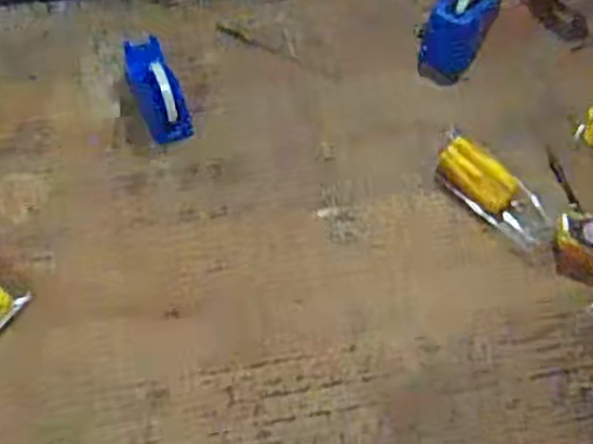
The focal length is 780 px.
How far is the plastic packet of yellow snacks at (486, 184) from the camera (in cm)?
113.7
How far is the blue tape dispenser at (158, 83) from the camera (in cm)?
120.6
